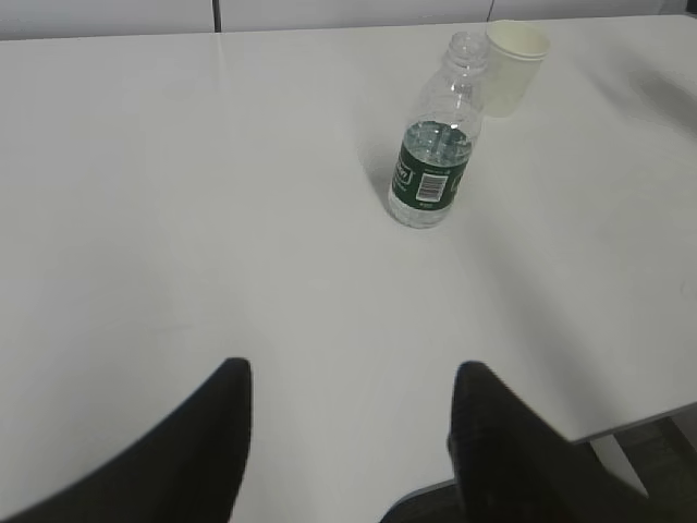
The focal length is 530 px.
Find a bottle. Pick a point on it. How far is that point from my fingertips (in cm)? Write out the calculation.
Where the fingertips would meet: pixel (360, 402), depth ~ 12.0 cm
Bottle: pixel (443, 128), depth ~ 38.9 cm
Forward = object depth - fingertip depth = 38.9 - 12.0 = 26.9 cm
Right of the fingertips ~ 6.6 cm
Down from the fingertips ~ -11.9 cm
Distance = sqrt(forward**2 + right**2 + down**2) = sqrt(26.9**2 + 6.6**2 + (-11.9)**2) = 30.1 cm
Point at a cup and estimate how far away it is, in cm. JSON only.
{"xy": [518, 46], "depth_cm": 56.3}
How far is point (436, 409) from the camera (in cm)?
35.5
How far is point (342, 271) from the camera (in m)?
0.430
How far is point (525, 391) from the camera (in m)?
0.368
